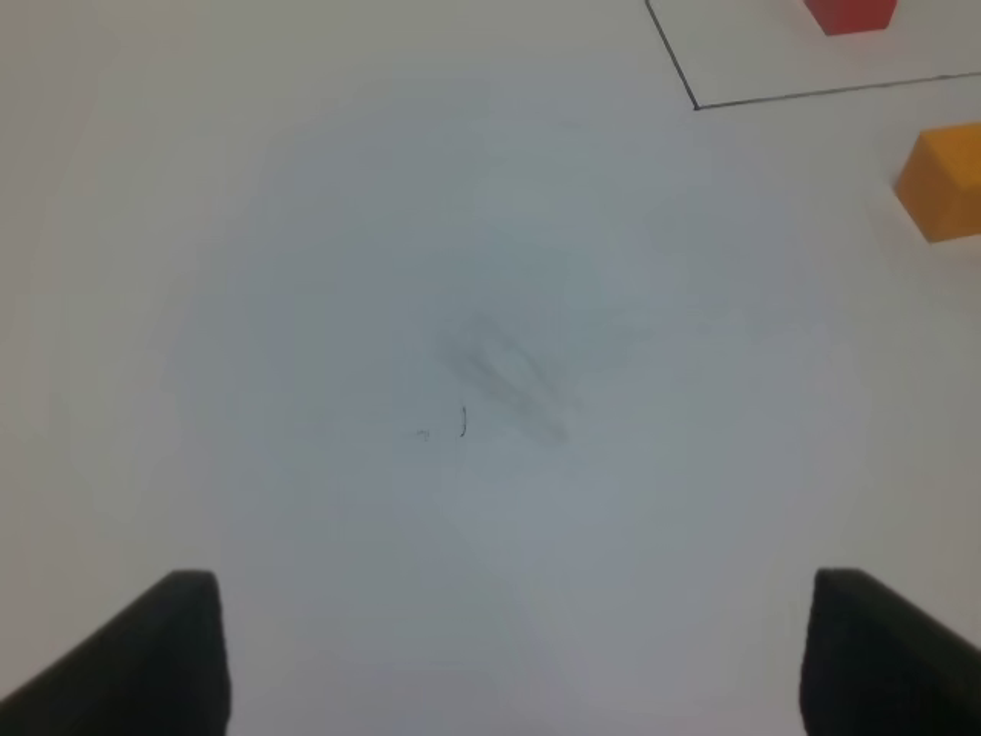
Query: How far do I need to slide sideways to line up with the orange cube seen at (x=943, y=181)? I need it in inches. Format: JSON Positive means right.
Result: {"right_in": 8.3}
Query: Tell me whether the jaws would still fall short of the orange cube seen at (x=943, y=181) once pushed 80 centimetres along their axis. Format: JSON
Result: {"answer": false}
